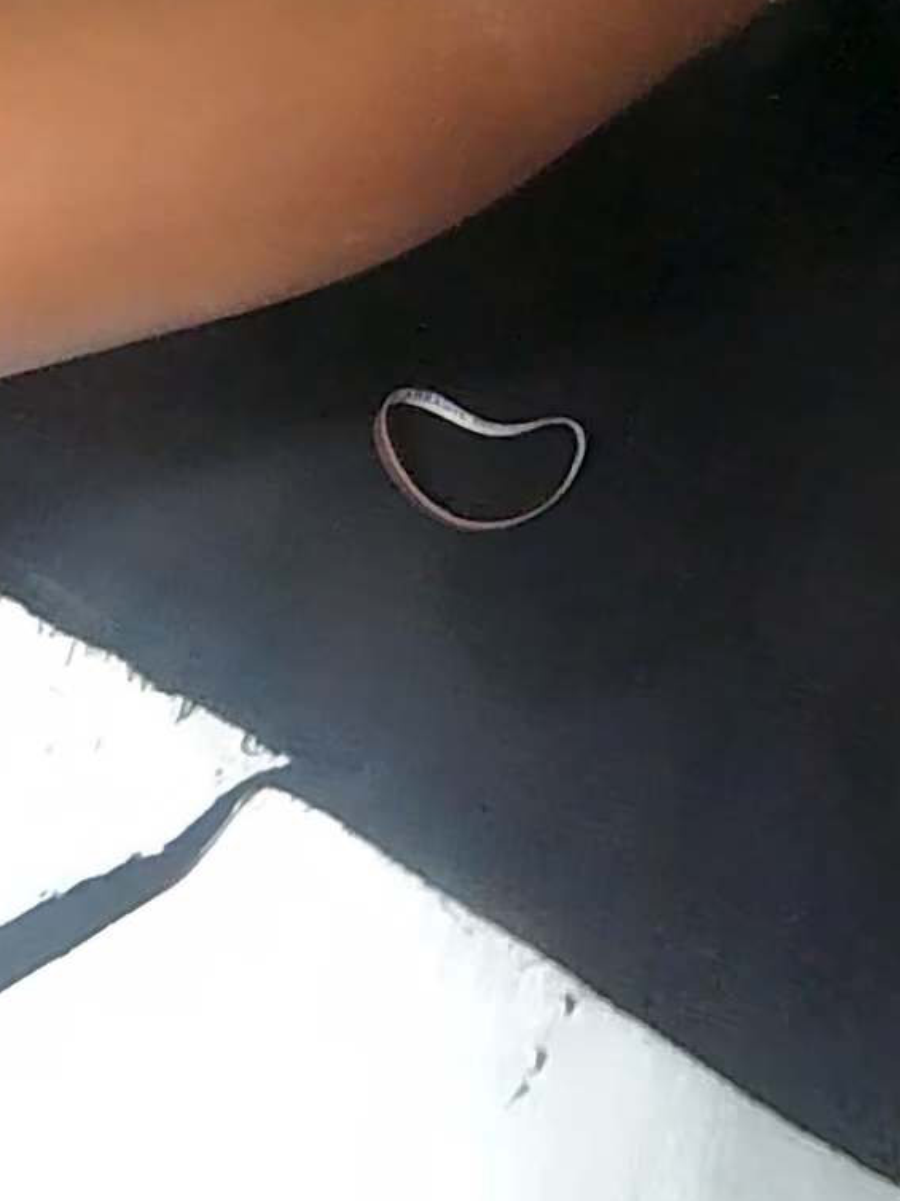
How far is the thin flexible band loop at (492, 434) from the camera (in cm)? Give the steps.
Opposite edges: (371, 423), (586, 465)
True size ≈ 7.9 cm
Size in pixels = √((586 − 371)² + (465 − 423)²) = 219 px
Focal length ≈ 1000 px
Distance from the camera = focal length × true size ÷ size in pixels = 1000 × 7.9 ÷ 219 = 36.1 cm
